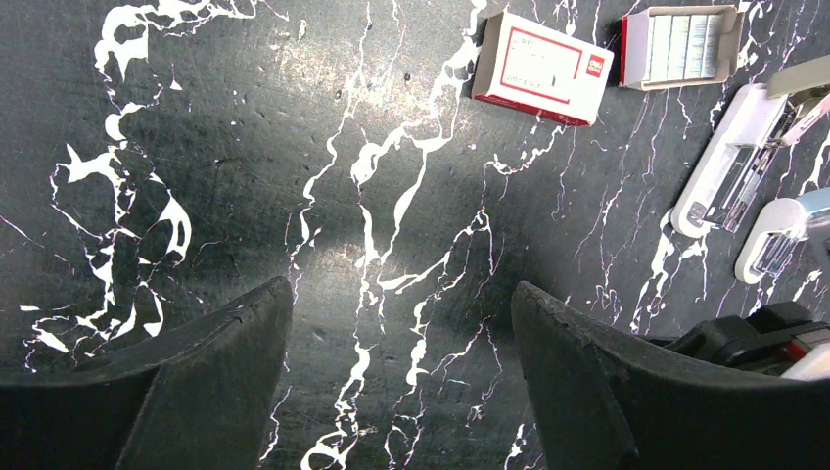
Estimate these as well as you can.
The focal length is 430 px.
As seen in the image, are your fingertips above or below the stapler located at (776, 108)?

below

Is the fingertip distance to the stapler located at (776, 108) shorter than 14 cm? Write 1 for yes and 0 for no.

0

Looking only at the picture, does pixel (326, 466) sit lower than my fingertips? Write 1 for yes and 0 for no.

1

